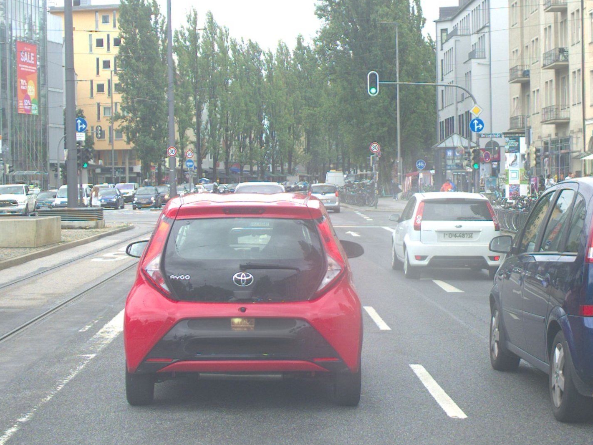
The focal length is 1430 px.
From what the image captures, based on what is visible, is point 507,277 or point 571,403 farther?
point 507,277

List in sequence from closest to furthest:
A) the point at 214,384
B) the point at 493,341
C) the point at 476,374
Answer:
the point at 214,384 → the point at 476,374 → the point at 493,341

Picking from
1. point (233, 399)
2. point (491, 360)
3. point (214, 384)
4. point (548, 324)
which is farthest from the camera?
point (491, 360)

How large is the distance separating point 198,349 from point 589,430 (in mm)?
2458

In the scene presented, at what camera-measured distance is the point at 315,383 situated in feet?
30.5

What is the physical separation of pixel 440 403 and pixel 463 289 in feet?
37.1

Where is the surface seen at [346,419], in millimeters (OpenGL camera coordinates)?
(325, -1268, -9292)

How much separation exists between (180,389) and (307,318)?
97 centimetres

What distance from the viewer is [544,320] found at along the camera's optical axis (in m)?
10.1

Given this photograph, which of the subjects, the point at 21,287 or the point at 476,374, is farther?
the point at 21,287

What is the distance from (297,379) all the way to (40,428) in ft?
5.32

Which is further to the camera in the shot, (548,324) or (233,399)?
(233,399)

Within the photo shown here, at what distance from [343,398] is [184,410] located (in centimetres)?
121

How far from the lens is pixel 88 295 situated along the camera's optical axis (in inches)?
770

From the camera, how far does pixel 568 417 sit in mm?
9433

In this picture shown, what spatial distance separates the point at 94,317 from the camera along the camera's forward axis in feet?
53.1

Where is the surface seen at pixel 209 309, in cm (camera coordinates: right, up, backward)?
(-55, -54, -902)

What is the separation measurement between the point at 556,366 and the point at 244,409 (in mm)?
2113

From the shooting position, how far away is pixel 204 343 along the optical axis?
358 inches

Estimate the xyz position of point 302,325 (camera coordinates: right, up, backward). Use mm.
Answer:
(41, -643, -9027)

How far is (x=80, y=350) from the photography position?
13133 mm

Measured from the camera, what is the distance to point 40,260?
95.0ft

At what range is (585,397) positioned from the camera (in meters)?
8.69
